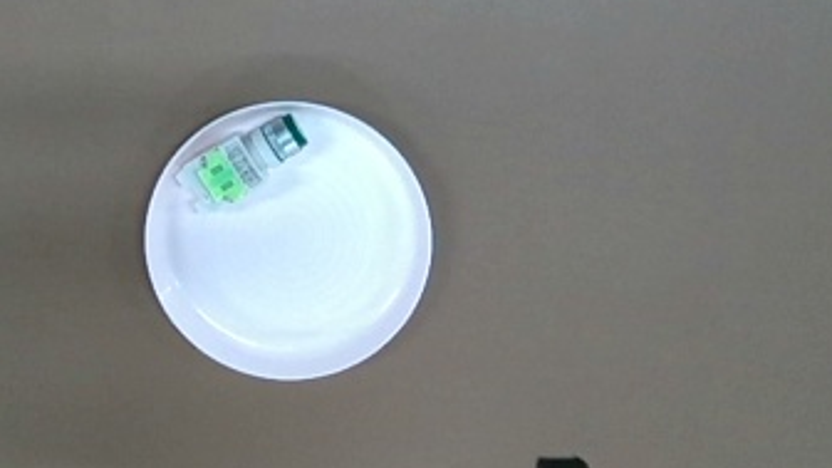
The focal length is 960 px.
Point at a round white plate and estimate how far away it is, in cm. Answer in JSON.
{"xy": [298, 281], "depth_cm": 63.5}
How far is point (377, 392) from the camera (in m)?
0.648
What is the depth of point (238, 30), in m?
0.613
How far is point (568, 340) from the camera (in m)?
0.641
